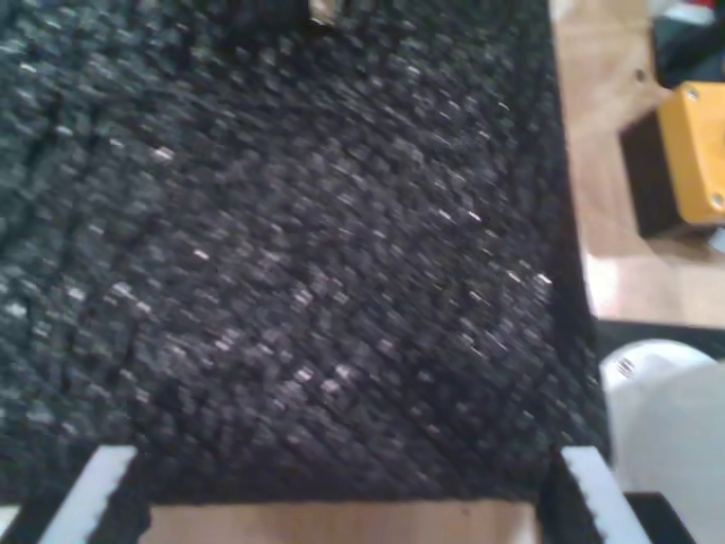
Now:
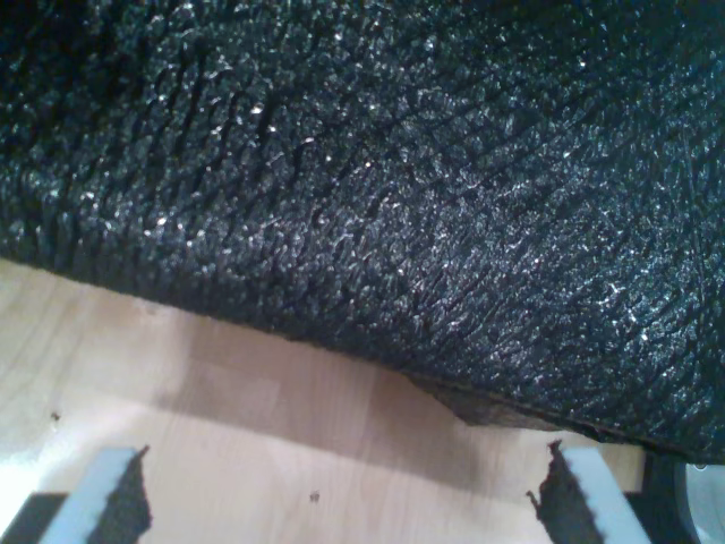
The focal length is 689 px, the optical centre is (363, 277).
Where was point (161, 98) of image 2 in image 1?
out of view
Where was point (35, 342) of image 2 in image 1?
out of view
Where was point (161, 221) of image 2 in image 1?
out of view
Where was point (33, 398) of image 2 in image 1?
out of view
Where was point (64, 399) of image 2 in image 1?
out of view
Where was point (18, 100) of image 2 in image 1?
out of view
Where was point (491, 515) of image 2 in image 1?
out of view
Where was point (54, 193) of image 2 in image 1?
out of view
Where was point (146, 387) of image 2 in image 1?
out of view
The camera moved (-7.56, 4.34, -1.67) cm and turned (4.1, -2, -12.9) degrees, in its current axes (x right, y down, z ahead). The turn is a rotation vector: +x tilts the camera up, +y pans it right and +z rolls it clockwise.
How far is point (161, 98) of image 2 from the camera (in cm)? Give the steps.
Same point in image 1: out of view, so can't triangulate
Estimated depth ≈ 22.1 cm
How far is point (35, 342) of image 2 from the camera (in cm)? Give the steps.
Same point in image 1: out of view, so can't triangulate
Estimated depth ≈ 28.5 cm
